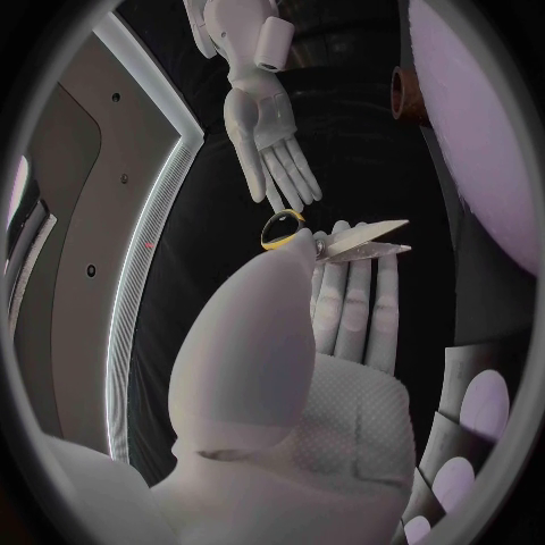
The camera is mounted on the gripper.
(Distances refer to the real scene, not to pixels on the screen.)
Operator: Please compute the straight-line distance between the spot at pixel (164, 266) and the spot at pixel (165, 220). Reply in plain English.
Robot: Roughly 405 mm in a straight line.
Operator: how far between the spot at pixel (190, 111) and the spot at pixel (154, 308)
Reply in plain English.
Robot: Around 1473 mm, point to point.
Operator: What's nearer the camera in this picture, the spot at pixel (161, 318) or the spot at pixel (165, 220)? Reply in plain English.
Robot: I'd say the spot at pixel (161, 318).
Operator: Depth of the spot at pixel (190, 111) from the viewer? Reply in plain English.
Robot: It's 1054 mm away.
Operator: What is the distance between the camera and the spot at pixel (154, 308)? Reply in plain English.
Robot: I'd say 939 mm.
Operator: Which of the two, the spot at pixel (164, 266) or the spot at pixel (203, 128), is further from the camera? Reply in plain English.
Robot: The spot at pixel (203, 128), I'd say.
Operator: what depth is the spot at pixel (204, 119) at
Reply in plain English.
Robot: That's 1172 mm.
